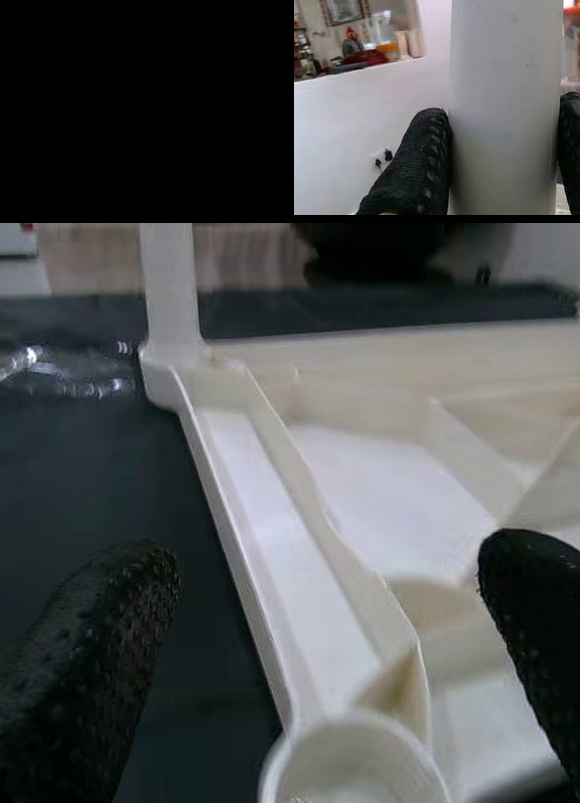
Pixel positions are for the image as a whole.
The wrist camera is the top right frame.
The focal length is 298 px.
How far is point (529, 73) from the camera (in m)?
0.077
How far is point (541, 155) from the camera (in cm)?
8.2
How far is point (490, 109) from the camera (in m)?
0.078
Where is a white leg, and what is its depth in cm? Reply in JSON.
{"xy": [506, 80], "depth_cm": 7.7}
